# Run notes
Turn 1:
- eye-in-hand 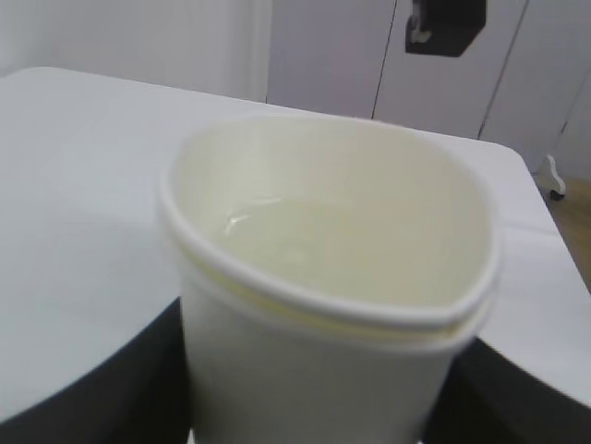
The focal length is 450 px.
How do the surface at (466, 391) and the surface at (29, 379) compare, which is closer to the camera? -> The surface at (466, 391), it seems.
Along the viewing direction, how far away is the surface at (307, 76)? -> 1680 mm from the camera.
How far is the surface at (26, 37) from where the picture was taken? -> About 551 mm from the camera.
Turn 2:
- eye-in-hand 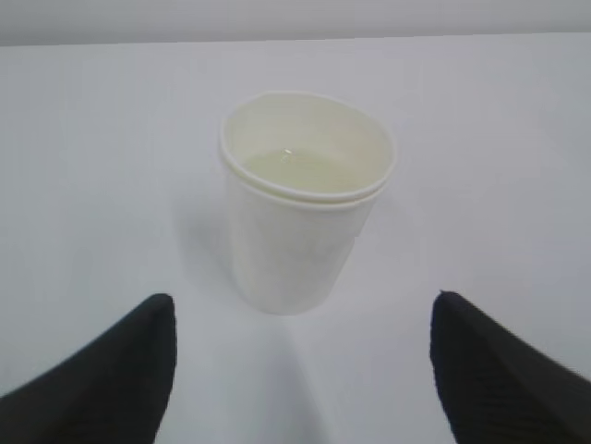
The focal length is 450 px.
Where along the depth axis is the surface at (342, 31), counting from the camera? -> It's roughly 499 mm from the lens.
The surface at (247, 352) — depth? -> I'd say 194 mm.
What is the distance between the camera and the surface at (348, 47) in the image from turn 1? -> Close to 1618 mm.
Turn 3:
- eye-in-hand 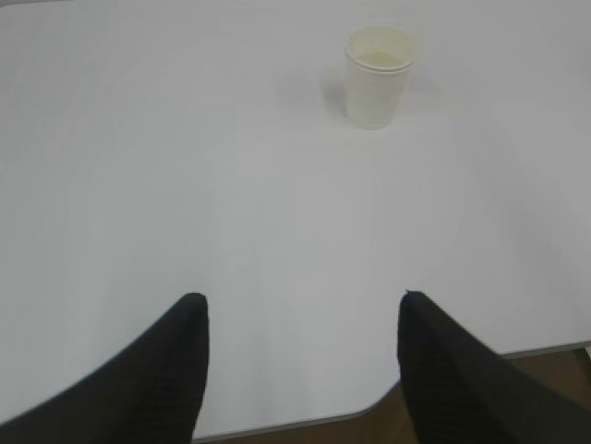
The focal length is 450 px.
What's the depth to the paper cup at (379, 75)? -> Roughly 430 mm from the viewpoint.
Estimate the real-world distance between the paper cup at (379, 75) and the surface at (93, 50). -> They're about 370 mm apart.
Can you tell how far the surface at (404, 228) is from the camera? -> Close to 407 mm.
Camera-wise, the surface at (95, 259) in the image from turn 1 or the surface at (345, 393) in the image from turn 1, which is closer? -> The surface at (345, 393) in the image from turn 1 is the nearer one.
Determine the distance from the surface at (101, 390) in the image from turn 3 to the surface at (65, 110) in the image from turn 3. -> Around 503 mm.
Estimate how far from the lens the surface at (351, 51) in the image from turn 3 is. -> Approximately 451 mm.
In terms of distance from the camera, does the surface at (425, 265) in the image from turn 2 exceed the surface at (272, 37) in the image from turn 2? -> No.
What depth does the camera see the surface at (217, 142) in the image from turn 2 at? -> It's 314 mm away.
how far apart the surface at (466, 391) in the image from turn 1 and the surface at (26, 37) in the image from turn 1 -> Around 636 mm.
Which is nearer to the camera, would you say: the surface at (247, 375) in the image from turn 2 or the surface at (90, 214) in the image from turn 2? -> Looks like the surface at (247, 375) in the image from turn 2.
